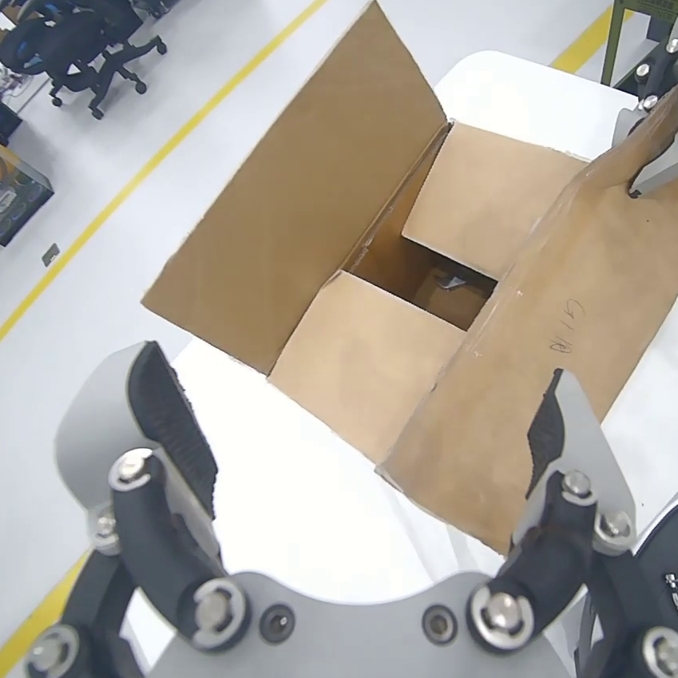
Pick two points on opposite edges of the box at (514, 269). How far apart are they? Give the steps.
Physical span ≈ 30.3 cm
Edge pixels: (287, 106), (638, 359)
Span in pixels = √((638 - 287)² + (359 - 106)²) = 433 px
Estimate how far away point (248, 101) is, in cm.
187.7
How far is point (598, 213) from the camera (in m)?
0.24
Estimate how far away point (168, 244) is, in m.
1.70
